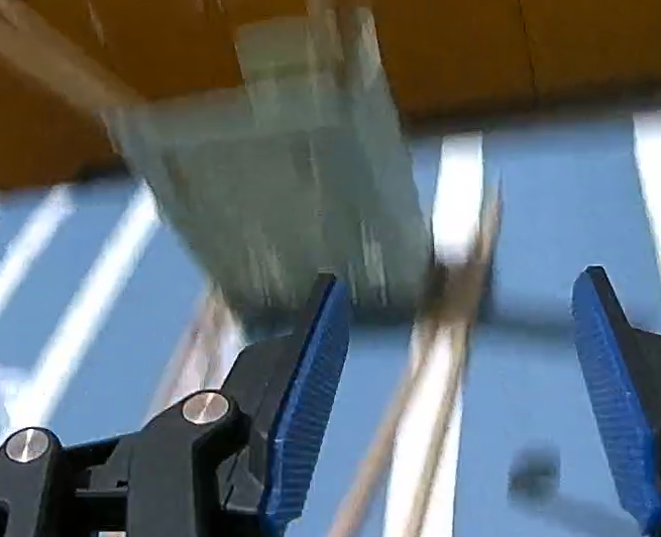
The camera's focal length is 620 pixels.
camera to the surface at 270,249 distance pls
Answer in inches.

Roughly 13 inches.

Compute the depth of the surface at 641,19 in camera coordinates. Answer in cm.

Roughly 124 centimetres.

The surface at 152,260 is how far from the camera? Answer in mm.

Roughly 469 millimetres.

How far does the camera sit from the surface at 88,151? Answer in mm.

Roughly 2052 millimetres.

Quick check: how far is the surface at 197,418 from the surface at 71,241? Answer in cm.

Roughly 50 centimetres.

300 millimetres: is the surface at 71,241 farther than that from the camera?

Yes.

